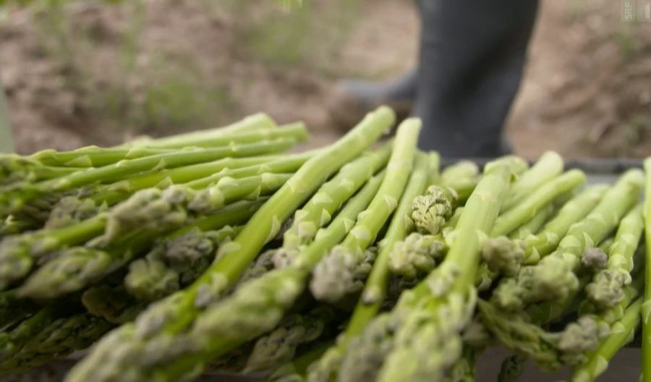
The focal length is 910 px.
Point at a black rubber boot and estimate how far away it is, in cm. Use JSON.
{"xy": [382, 91], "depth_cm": 183.8}
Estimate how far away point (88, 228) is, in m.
0.83
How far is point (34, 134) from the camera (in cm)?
160.3
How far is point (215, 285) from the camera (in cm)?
82.0
